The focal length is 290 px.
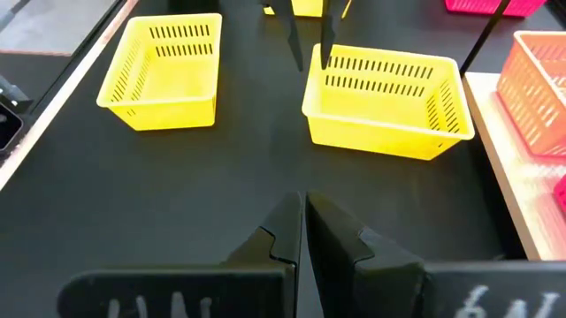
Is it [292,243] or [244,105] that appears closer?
[292,243]

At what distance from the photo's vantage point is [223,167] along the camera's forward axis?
0.293 meters

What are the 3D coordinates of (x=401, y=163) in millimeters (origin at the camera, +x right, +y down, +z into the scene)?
(121, 6, 294)

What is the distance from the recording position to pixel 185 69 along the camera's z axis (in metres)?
0.379

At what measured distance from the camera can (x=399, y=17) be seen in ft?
1.494

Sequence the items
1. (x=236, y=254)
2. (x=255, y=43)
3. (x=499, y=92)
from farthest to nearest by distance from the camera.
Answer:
(x=255, y=43)
(x=499, y=92)
(x=236, y=254)

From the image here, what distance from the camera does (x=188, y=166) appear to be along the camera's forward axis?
0.294 meters

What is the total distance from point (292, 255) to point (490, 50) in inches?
18.95

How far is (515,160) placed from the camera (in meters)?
0.244

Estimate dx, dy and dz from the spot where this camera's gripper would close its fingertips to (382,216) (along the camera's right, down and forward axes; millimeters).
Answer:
(80, 35, 151)

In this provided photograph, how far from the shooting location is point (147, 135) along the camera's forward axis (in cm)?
31.8

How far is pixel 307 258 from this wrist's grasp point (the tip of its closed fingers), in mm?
145

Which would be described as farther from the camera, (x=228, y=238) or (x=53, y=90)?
(x=53, y=90)

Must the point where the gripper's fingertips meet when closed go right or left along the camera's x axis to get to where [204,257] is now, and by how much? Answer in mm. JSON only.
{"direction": "left", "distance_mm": 75}

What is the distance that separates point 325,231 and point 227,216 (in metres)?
0.195

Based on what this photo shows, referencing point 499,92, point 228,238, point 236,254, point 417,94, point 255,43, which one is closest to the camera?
point 236,254

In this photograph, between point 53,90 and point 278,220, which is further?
point 53,90

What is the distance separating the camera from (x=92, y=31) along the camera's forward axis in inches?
17.04

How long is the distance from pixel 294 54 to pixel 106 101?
0.615ft

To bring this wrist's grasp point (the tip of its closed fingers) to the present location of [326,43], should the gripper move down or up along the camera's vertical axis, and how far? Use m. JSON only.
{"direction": "up", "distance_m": 0.126}

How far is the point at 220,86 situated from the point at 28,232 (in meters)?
0.242

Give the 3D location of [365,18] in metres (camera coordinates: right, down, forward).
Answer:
(0.132, -0.221, 0.453)

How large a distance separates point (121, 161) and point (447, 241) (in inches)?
12.59

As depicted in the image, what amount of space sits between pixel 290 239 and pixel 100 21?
20.86 inches

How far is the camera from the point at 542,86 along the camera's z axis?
23.0cm

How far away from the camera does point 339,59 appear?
32.1cm

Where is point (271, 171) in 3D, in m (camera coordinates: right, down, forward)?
(-0.010, 0.014, 0.290)
